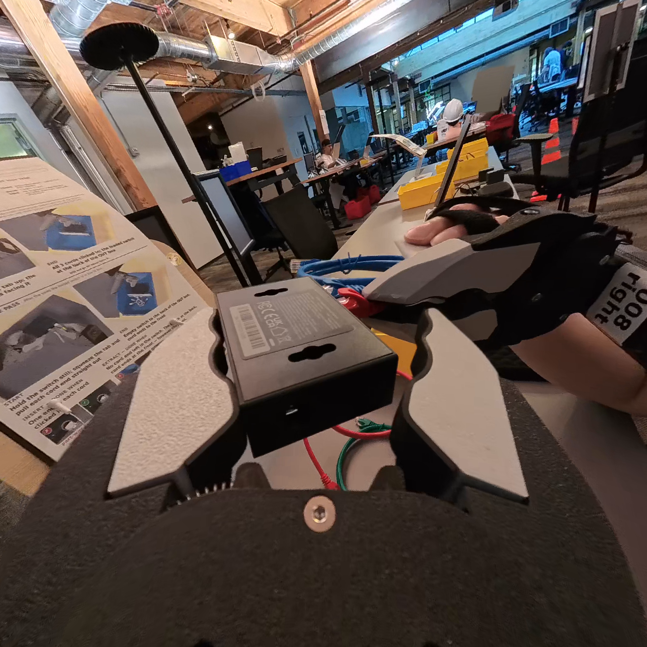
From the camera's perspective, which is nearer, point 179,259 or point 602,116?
point 179,259

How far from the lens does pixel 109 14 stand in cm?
322.1

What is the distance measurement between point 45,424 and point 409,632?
429mm

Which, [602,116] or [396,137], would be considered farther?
[396,137]

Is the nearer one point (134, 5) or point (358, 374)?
point (358, 374)

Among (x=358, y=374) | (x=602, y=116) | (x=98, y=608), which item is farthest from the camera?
(x=602, y=116)

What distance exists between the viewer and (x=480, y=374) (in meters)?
0.087

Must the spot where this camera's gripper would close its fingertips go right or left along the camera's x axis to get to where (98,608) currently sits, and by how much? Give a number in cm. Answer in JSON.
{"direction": "left", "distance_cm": 3.1}

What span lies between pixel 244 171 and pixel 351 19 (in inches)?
172.02

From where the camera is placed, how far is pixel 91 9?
223.6 cm

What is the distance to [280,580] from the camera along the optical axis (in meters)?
0.042

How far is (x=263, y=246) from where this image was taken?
3178 millimetres

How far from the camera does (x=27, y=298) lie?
0.332 m

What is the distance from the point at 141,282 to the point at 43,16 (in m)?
3.302

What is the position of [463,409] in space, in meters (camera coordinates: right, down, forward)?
(0.039, 0.024, 0.075)

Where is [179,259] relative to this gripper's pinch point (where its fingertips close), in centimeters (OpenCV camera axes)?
(-25.8, -10.6, 34.5)

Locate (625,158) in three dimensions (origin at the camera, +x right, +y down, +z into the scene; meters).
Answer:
(1.761, -0.964, 1.583)

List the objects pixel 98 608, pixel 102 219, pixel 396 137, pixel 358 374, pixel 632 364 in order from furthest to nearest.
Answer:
pixel 396 137 > pixel 102 219 > pixel 632 364 > pixel 358 374 > pixel 98 608

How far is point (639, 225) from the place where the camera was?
1.933 meters

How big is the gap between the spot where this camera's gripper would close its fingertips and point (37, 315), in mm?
396

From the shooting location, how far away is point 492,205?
0.648 feet

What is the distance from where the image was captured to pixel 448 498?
0.207 ft

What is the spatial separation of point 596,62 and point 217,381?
1998mm

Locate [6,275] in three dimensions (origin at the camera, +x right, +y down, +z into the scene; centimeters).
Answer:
(-38.2, -5.8, 32.8)

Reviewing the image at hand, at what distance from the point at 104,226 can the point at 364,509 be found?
54.6 centimetres

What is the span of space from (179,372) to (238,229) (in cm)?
112.1

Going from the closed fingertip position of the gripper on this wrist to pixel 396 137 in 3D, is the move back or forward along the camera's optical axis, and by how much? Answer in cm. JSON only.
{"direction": "forward", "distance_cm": 195.6}
